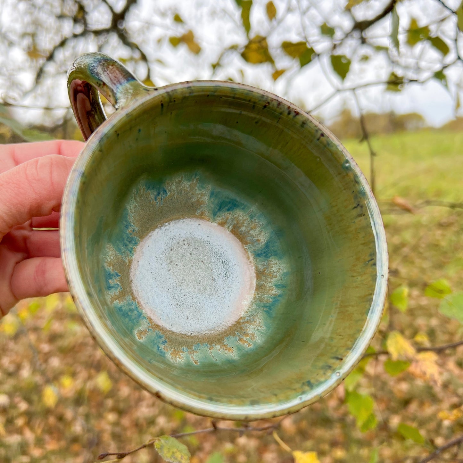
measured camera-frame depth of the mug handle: 6 inches
